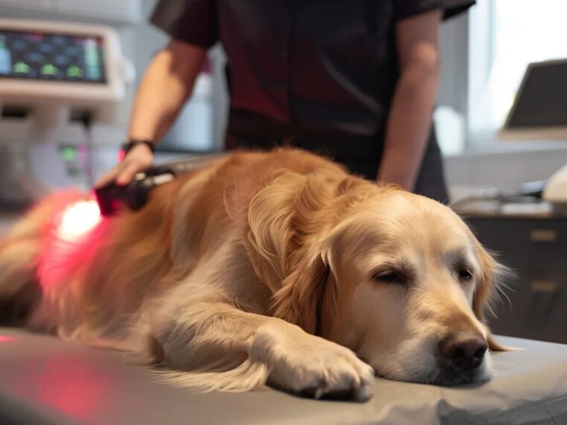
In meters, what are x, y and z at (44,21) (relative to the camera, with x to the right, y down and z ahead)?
(-1.00, -0.80, 3.13)

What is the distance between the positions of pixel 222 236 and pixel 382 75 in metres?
0.75

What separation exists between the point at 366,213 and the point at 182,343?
32 cm

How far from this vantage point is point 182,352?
1.06 m

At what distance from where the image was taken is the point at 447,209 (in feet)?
3.58

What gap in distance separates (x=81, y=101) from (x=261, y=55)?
1.35 metres

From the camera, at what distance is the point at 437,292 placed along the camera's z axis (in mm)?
972

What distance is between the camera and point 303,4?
170 centimetres

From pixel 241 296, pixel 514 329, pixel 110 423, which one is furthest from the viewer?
pixel 514 329

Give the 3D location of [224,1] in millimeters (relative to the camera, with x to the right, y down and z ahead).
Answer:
(-141, -508, 1784)

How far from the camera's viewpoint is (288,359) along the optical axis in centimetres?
86

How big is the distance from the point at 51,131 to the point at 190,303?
2.09m

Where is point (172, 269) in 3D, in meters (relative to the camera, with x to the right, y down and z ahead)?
(-0.19, 0.10, 1.29)

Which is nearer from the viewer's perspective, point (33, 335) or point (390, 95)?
point (33, 335)

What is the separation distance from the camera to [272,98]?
1762 mm

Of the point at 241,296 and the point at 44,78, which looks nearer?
the point at 241,296

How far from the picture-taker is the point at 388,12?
1.67m

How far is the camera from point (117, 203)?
1603 mm

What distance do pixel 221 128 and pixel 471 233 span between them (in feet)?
12.8

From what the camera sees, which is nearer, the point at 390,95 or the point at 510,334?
the point at 390,95

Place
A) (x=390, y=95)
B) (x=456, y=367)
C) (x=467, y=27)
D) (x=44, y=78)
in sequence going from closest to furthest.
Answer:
(x=456, y=367), (x=390, y=95), (x=44, y=78), (x=467, y=27)

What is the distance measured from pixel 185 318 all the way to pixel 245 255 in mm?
138

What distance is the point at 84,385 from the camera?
3.06 feet
